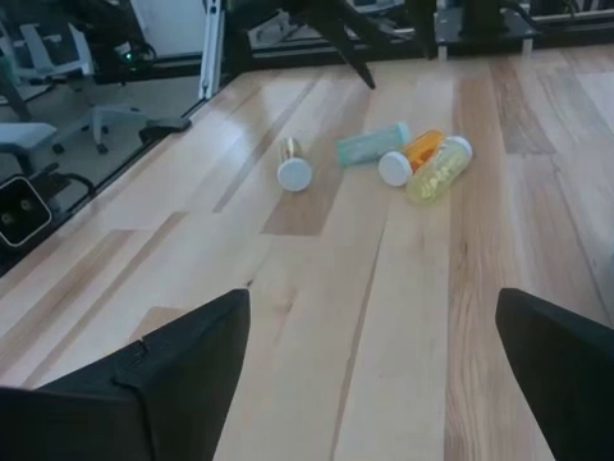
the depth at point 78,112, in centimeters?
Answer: 319.3
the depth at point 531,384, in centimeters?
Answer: 8.6
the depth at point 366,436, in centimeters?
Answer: 17.5
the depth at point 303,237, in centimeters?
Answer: 29.4
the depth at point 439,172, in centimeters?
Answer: 30.6
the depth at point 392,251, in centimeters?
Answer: 26.5
